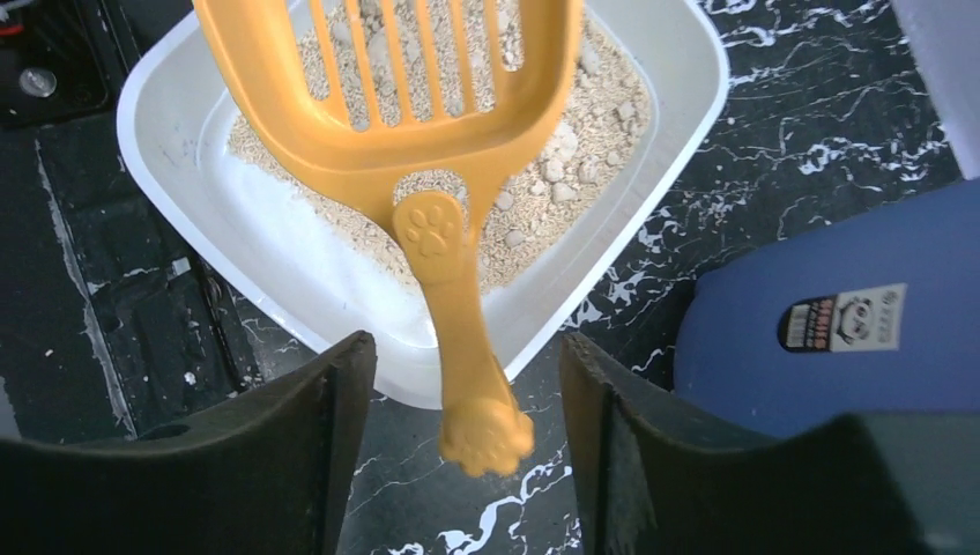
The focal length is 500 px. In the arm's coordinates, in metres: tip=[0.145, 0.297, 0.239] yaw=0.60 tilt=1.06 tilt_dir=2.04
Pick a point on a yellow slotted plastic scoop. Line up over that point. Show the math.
Yellow slotted plastic scoop: at (348, 162)
Going straight down, the gripper lands at: (447, 347)
Gap right in the picture: about -0.036 m
Gap up in the picture: about 0.056 m
Picture right, in the arm's axes = (cos(yaw), sin(yaw)) = (cos(0.60), sin(0.60)) = (0.825, 0.565)
Picture up, in the arm's axes = (-sin(yaw), cos(yaw)) = (-0.565, 0.825)
Move = gap right * picture right + gap up * picture up = -0.036 * (0.825, 0.565) + 0.056 * (-0.565, 0.825) = (-0.061, 0.026) m
New position = tip + move = (0.145, 0.297) + (-0.061, 0.026) = (0.084, 0.323) m
Length of the move = sqrt((-0.061)^2 + 0.026^2) = 0.066 m
Lined up before moving (within 0.02 m)? 0.066 >= 0.02, so no
